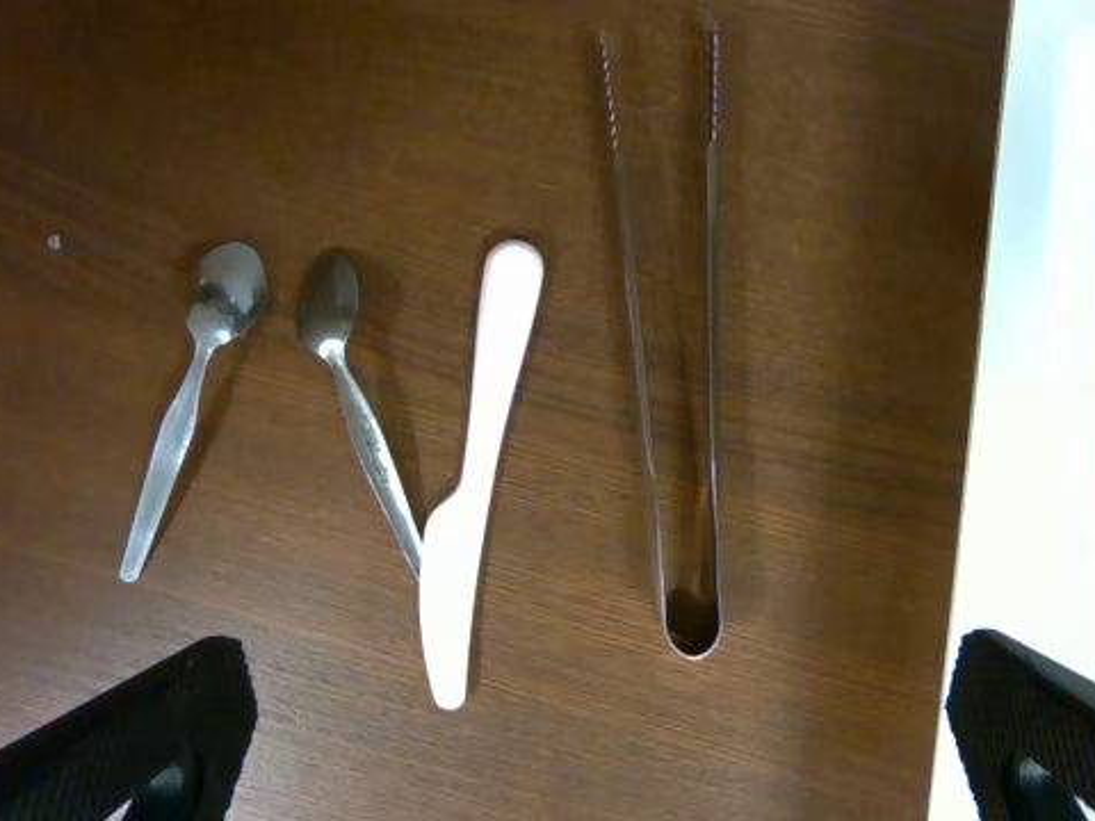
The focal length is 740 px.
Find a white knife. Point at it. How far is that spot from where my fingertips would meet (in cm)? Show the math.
Where the fingertips would meet: at (599, 675), depth ~ 9.5 cm
White knife: at (455, 527), depth ~ 27.7 cm
Ahead = object depth - fingertip depth = 27.7 - 9.5 = 18.2 cm
Right of the fingertips ~ -5.6 cm
Down from the fingertips ~ 0.9 cm
Distance = sqrt(ahead**2 + right**2 + down**2) = sqrt(18.2**2 + (-5.6)**2 + 0.9**2) = 19.1 cm
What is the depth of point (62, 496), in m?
0.290
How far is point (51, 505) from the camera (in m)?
0.291
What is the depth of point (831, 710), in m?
0.267
